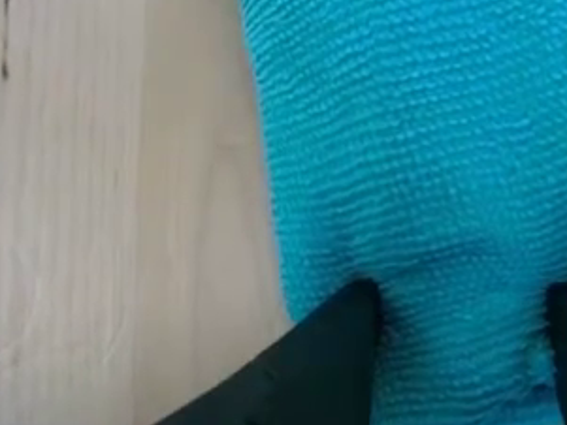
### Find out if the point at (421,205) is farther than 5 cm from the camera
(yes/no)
Yes.

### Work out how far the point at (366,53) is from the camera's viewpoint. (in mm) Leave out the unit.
105

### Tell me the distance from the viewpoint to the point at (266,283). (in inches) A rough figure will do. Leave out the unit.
5

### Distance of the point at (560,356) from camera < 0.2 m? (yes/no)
Yes.

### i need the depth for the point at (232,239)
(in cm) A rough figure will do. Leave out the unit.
12

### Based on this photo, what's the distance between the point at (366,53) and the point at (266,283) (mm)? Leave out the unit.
47

